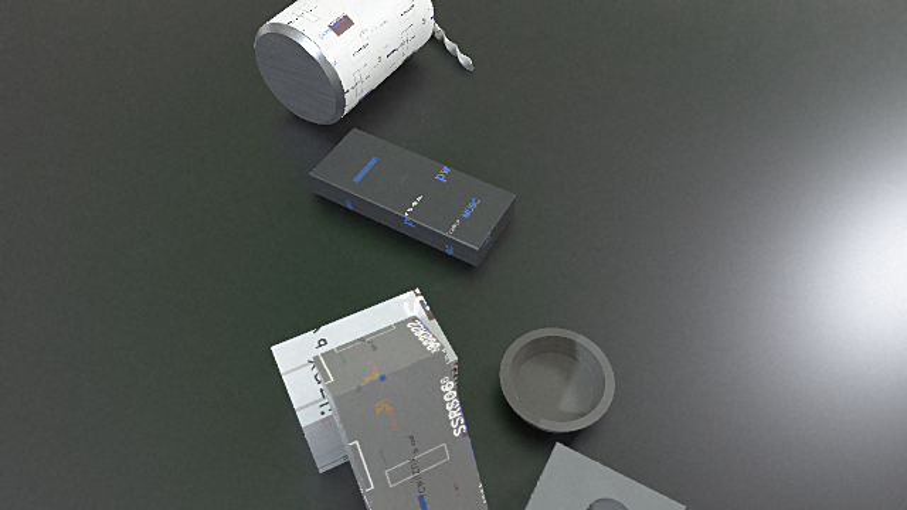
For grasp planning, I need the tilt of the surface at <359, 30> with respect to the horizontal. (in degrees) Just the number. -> 46
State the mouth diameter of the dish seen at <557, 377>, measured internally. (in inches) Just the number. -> 2
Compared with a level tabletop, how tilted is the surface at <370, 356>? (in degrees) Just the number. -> 30
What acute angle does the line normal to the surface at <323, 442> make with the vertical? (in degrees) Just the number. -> 90
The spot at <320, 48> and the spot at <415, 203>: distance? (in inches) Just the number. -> 4
